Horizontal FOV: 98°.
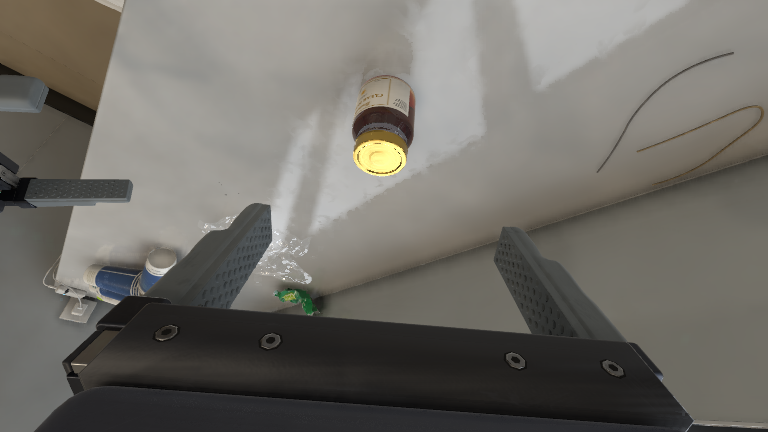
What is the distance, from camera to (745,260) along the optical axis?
403 mm

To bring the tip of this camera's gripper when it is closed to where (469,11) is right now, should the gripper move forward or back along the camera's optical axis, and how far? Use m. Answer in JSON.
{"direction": "forward", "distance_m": 0.152}

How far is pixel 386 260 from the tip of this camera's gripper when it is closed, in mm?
649

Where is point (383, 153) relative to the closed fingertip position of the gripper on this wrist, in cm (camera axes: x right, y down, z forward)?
(-0.1, -7.4, 18.4)

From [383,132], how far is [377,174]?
55mm

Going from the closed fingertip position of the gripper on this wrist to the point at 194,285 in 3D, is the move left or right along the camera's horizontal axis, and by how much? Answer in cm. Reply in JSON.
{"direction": "left", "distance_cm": 5.8}

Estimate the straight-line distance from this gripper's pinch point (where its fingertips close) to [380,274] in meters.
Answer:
0.734

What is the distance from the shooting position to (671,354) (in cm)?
41.5

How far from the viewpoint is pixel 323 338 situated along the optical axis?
70mm

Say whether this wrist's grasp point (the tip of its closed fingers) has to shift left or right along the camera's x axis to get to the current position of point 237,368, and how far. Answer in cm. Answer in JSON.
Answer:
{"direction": "left", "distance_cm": 2.8}

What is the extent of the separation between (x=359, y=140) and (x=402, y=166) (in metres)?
0.054

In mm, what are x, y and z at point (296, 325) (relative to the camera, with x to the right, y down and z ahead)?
(-19, 24, 72)

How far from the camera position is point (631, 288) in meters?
0.475

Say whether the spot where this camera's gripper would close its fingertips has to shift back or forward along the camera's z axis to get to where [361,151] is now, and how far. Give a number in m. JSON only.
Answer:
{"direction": "forward", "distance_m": 0.185}

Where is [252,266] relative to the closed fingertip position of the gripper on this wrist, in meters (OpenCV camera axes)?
(-0.056, 0.013, -0.023)

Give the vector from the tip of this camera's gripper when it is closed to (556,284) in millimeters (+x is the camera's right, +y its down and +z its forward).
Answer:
(60, 16, -45)

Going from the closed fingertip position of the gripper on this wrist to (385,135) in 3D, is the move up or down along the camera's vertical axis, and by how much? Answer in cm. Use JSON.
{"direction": "up", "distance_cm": 8.9}

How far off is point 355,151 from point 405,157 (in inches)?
2.07

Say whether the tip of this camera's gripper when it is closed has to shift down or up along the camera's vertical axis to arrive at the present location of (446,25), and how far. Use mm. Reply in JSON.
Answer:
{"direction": "up", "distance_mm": 196}

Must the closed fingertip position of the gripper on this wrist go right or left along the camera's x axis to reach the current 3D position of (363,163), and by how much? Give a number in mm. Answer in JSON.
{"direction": "left", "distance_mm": 23}
